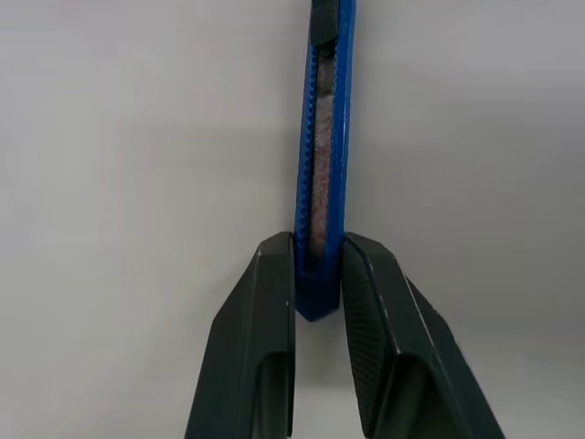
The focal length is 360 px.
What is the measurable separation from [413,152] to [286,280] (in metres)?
0.057

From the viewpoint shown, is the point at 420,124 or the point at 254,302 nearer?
the point at 254,302

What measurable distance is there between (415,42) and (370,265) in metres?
0.073

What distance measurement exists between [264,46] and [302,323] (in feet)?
0.268

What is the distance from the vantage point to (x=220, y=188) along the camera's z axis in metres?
0.104

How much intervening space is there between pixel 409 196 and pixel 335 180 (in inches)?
1.00

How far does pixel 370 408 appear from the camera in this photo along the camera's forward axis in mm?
66

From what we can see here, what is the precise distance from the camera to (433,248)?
3.89 inches

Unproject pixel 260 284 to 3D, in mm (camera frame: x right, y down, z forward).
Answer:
(-6, 12, 70)

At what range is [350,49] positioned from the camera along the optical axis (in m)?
0.095

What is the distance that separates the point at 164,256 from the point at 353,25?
83 millimetres

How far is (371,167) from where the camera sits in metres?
0.102

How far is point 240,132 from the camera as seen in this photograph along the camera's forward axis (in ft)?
0.347

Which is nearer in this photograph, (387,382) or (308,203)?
(387,382)

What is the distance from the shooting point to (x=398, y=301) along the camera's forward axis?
67 mm

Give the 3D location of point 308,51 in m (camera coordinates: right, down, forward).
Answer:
(0.005, -0.046, 0.097)

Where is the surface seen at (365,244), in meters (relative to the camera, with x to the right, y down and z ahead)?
(0.017, 0.005, 0.082)

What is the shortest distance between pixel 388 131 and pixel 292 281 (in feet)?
0.187

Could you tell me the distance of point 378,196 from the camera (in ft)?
0.332

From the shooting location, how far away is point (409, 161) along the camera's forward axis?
10.2 cm

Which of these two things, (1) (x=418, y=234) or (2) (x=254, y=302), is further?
(1) (x=418, y=234)
